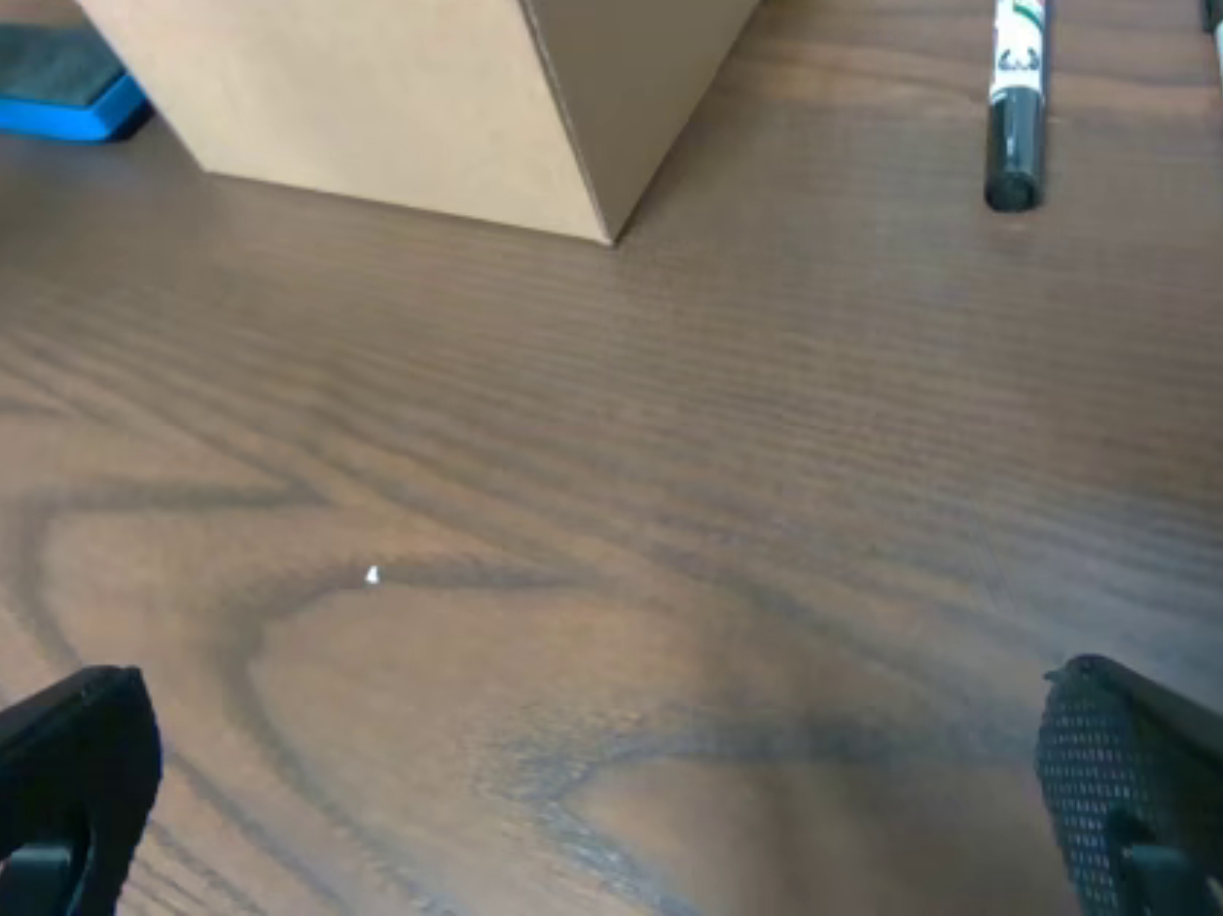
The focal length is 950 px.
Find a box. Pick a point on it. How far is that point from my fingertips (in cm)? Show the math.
Where the fingertips would meet: pixel (584, 734), depth ≈ 9.5 cm
Box: pixel (410, 36), depth ≈ 24.9 cm
Ahead = object depth − fingertip depth = 24.9 − 9.5 = 15.4 cm
Right of the fingertips ≈ -4.6 cm
Down from the fingertips ≈ -12.7 cm
Straight-line distance = √(ahead² + right² + down²) = √(15.4² + (-4.6)² + (-12.7)²) = 20.5 cm
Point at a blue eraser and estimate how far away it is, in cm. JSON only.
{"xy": [27, 80], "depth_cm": 42.5}
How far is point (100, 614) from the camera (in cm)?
26.6
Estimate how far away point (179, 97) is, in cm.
34.2
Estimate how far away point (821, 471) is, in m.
0.23
